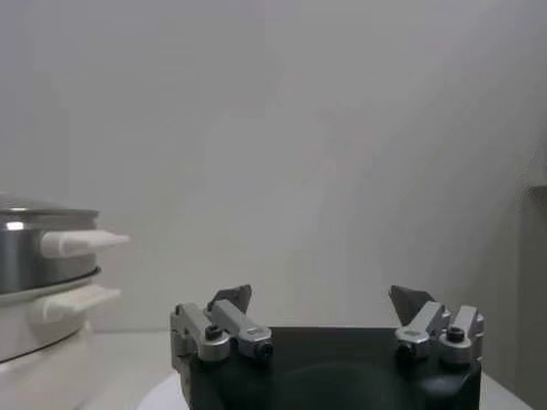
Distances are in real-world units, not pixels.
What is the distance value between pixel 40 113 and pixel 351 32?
2.043 ft

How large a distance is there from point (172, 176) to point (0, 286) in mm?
416

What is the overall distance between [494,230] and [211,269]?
60.3 cm

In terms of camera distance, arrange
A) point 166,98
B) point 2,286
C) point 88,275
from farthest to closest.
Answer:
point 166,98
point 88,275
point 2,286

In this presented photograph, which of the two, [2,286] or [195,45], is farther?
[195,45]

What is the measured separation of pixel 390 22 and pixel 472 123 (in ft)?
0.90

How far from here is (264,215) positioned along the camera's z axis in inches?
28.58

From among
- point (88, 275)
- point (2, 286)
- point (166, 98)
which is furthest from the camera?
point (166, 98)

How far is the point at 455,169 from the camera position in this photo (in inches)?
29.41

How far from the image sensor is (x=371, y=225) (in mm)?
736

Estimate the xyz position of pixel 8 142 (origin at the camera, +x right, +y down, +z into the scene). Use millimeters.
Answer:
(-492, -117, 721)

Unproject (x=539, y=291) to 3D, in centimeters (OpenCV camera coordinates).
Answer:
(59.1, 19.2, 75.6)

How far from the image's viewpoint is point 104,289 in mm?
420

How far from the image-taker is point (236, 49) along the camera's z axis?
0.73 metres

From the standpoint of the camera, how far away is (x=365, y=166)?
737mm

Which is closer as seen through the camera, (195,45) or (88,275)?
(88,275)

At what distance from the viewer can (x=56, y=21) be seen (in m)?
0.72

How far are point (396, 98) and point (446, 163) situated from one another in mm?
174

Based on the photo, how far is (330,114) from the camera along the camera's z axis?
73.5 cm

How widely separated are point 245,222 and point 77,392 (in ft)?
1.28

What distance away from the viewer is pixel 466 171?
29.46 inches

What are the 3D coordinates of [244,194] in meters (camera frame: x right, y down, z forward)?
(-0.055, -0.021, 0.725)
